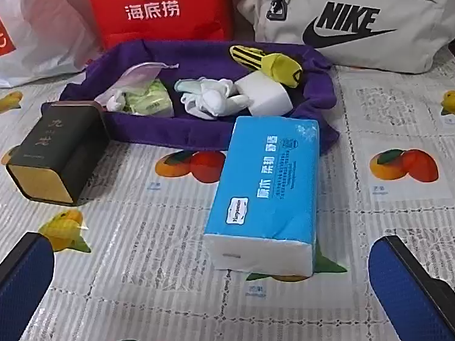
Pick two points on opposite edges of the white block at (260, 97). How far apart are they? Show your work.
True size ≈ 4.7 cm
Endpoints: (247, 104), (282, 86)
Size in the image = sqrt((282 - 247)^2 + (104 - 86)^2) = 39 px
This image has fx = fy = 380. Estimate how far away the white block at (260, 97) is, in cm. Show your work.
Distance from the camera = focal length * true size / size in the image = 380 * 4.7 / 39 = 45.8 cm
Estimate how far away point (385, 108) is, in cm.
46.8
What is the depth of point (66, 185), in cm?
38.3
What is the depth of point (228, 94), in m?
0.447
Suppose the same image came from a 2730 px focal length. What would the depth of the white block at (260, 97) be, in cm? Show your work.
Distance from the camera = focal length * true size / size in the image = 2730 * 4.7 / 39 = 329.0 cm
